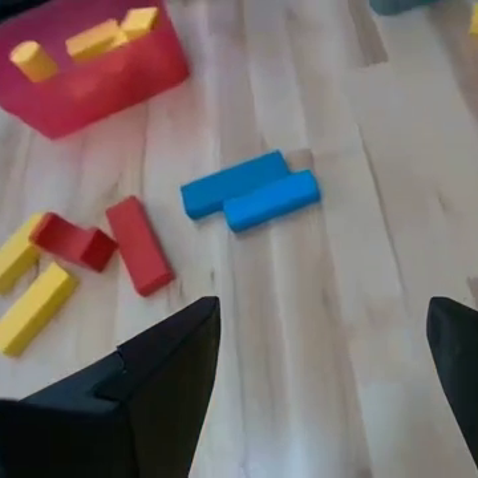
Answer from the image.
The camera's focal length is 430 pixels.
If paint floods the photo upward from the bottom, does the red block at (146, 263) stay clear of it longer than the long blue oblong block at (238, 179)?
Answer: no
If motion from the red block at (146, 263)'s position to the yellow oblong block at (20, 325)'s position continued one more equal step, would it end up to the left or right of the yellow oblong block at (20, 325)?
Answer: left
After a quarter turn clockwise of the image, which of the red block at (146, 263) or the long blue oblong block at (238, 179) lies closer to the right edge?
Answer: the long blue oblong block
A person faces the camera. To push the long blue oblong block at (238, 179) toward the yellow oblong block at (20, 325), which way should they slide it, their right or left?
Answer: right
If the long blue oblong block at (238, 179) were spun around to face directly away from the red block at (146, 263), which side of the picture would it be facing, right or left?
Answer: right
